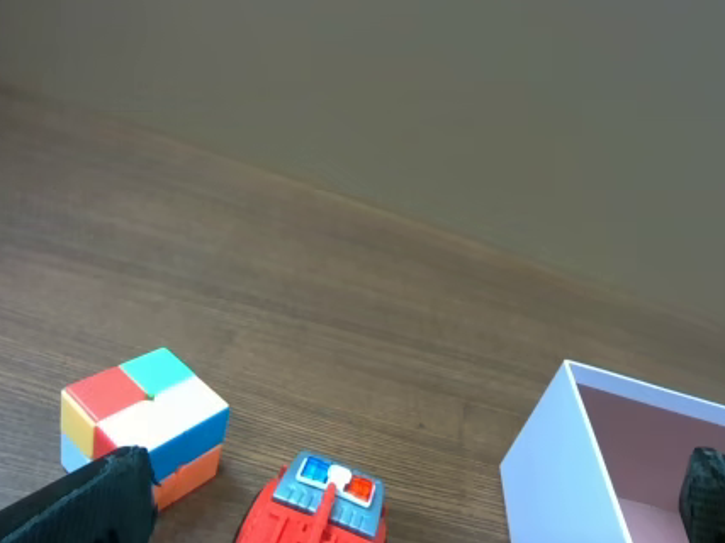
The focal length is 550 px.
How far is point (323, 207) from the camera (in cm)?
56.8
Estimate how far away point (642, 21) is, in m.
0.511
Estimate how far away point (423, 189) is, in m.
0.608
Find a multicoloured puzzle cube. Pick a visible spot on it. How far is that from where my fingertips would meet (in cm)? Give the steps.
Where the fingertips would meet: pixel (415, 475), depth: about 9.5 cm
Multicoloured puzzle cube: pixel (141, 404), depth: about 23.4 cm
Ahead = object depth - fingertip depth = 23.4 - 9.5 = 13.9 cm
Right of the fingertips: about -11.8 cm
Down from the fingertips: about 1.9 cm
Total distance = sqrt(ahead^2 + right^2 + down^2) = sqrt(13.9^2 + (-11.8)^2 + 1.9^2) = 18.3 cm
